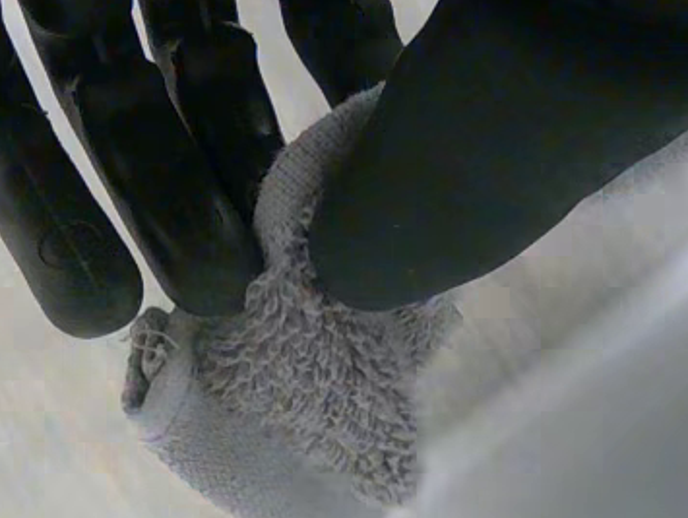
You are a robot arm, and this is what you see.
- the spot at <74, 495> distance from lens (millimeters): 530
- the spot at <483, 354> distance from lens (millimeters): 622
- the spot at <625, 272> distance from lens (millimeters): 661
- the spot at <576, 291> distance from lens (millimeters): 648
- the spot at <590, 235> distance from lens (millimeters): 653
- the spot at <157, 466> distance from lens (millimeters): 548
